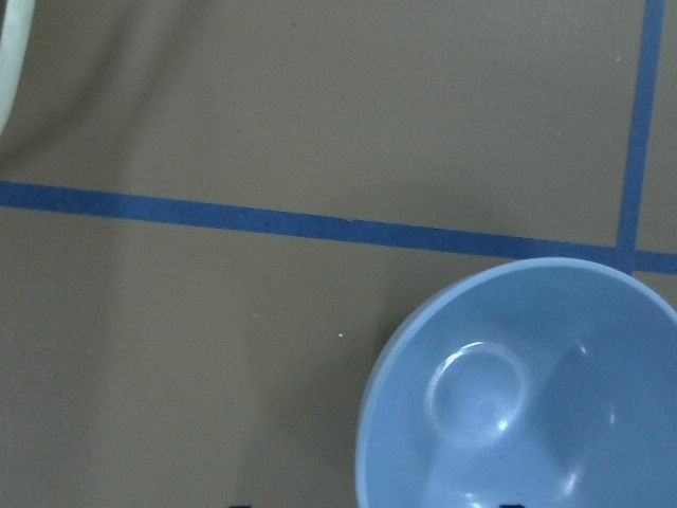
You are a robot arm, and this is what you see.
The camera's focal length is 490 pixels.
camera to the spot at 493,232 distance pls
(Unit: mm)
223 mm
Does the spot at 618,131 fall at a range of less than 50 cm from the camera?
yes
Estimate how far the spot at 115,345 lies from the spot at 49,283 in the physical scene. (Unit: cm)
3.6 cm
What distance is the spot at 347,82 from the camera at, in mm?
209 mm
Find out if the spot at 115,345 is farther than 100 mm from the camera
yes
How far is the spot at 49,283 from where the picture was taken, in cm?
19.6 cm
